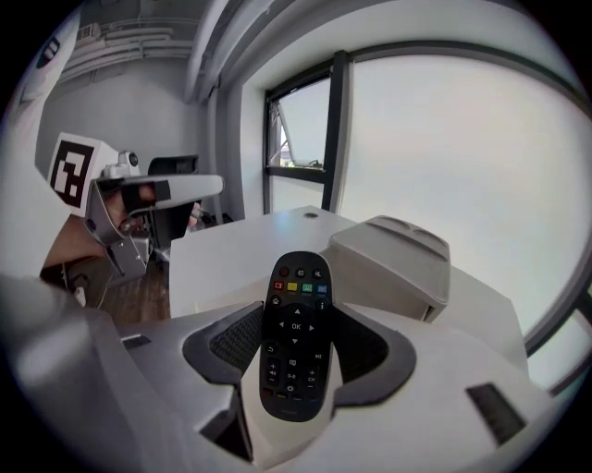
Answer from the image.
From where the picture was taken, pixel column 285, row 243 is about 37.9 cm away.
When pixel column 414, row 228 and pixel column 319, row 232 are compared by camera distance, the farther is pixel column 319, row 232.
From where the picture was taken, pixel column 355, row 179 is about 81.4 cm away.
